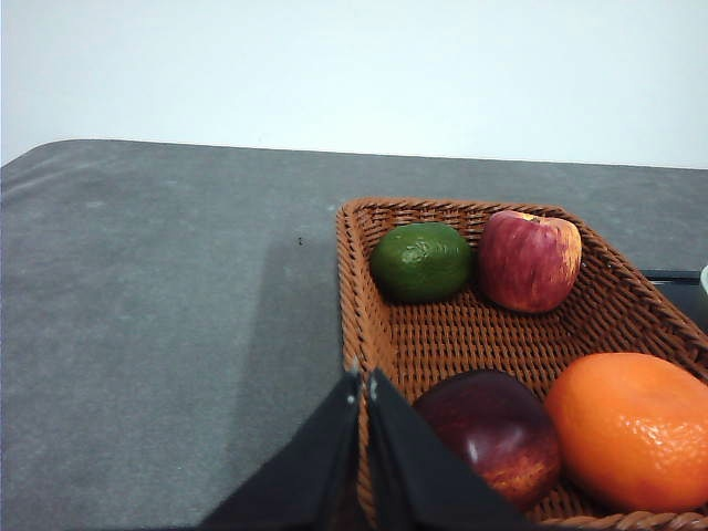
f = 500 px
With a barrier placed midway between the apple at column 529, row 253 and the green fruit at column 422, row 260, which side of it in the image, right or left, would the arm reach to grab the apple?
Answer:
right
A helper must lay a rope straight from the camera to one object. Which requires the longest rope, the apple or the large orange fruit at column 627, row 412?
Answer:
the apple
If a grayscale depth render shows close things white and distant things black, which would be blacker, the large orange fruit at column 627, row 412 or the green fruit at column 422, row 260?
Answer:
the green fruit
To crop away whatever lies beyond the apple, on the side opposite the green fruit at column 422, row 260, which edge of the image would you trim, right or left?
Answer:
right
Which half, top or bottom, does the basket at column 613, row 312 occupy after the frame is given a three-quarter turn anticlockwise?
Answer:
bottom
